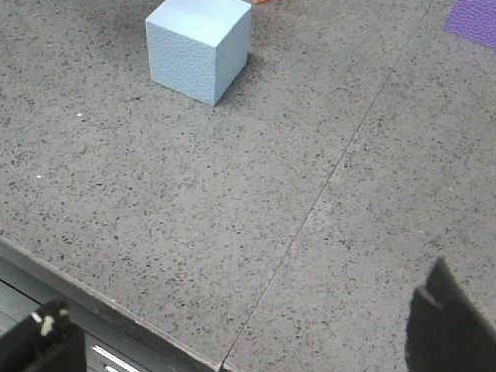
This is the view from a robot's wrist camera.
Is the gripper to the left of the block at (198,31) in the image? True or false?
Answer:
false
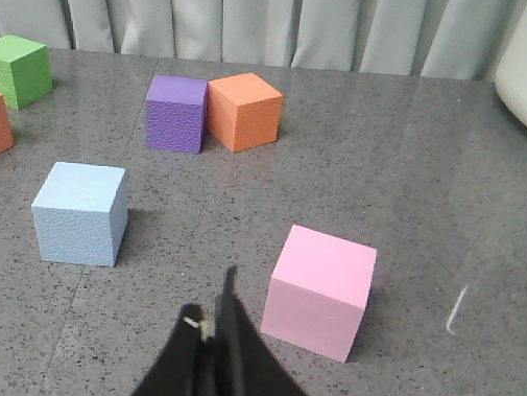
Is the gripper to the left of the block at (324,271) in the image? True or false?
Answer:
true
